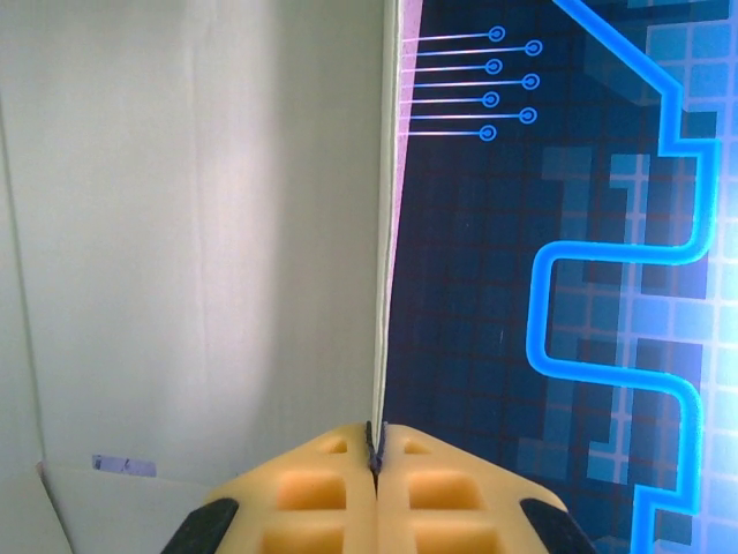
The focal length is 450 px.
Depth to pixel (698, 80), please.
42.1 cm
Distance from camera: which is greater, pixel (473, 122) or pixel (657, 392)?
pixel (473, 122)
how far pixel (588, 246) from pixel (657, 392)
14.7 cm
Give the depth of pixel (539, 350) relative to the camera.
43.9 cm
